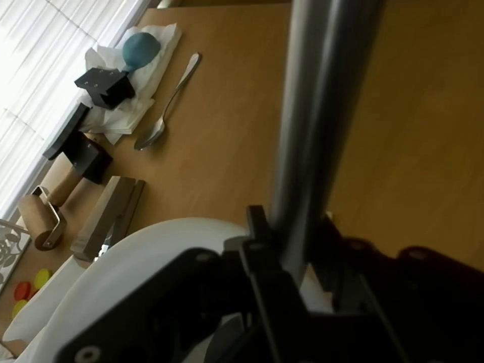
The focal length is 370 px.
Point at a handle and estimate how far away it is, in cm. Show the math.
Location: (58, 197)
Edges: (52, 204), (77, 173)
Span in the image = sqrt((77 - 52)**2 + (204 - 173)**2) = 40 px
True span ~ 7.2 cm
Depth = focal length * true span / span in the image = 370 * 7.2 / 40 = 66.6 cm
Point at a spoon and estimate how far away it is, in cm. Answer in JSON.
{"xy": [145, 140], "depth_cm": 59.2}
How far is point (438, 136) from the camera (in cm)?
36.0
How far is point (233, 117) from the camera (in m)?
0.525
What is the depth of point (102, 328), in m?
0.089
